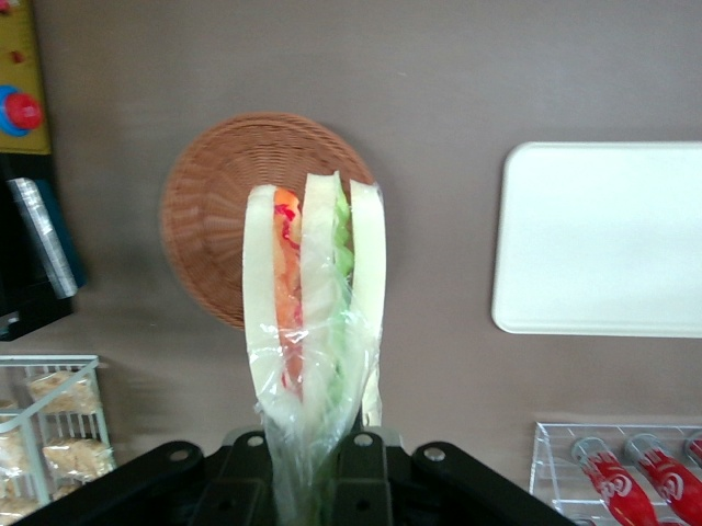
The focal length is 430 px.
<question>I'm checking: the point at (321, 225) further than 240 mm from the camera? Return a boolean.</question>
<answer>False</answer>
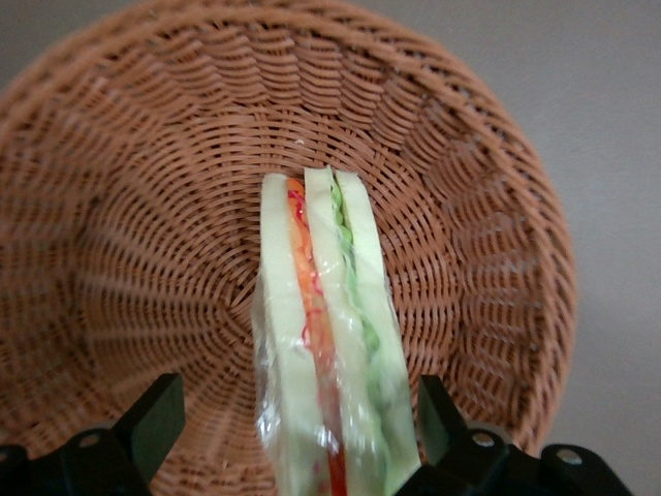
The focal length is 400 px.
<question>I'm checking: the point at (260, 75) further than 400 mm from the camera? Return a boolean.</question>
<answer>False</answer>
